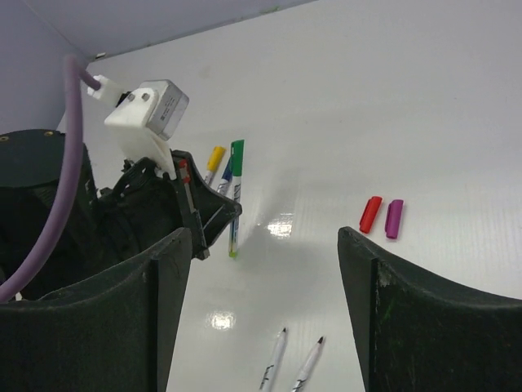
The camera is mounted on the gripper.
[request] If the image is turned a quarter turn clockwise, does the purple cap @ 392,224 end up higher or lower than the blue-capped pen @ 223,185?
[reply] lower
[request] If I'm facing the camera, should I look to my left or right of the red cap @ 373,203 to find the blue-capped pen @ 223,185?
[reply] right
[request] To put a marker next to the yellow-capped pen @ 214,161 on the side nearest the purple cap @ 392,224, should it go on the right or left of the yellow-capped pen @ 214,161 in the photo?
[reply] right
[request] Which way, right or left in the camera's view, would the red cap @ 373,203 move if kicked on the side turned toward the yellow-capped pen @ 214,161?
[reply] right
